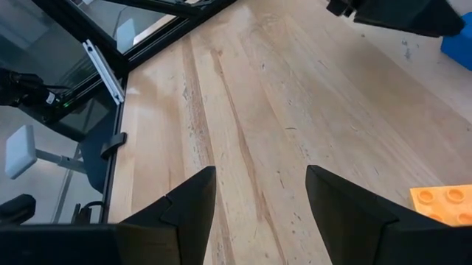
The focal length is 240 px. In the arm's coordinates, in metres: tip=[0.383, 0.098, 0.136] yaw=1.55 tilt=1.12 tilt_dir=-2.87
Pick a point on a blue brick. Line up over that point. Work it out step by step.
Blue brick: at (456, 46)
Spot straight below the gripper: (330, 242)
Offset right in the image: about 0.152 m
Offset up in the image: about 0.145 m
Image right, in the arm's axes = (cos(yaw), sin(yaw)) = (cos(1.55), sin(1.55)) = (0.021, 1.000)
Image up, in the arm's axes = (-sin(yaw), cos(yaw)) = (-1.000, 0.021)
Move = offset right * image right + offset up * image up = 0.152 * (0.021, 1.000) + 0.145 * (-1.000, 0.021) = (-0.142, 0.155) m
Target = tip + move = (0.383, 0.098) + (-0.142, 0.155) = (0.241, 0.253) m
Length of the move = sqrt((-0.142)^2 + 0.155^2) = 0.210 m
Lined up before the move (within 0.02 m)? 0.210 >= 0.02, so no
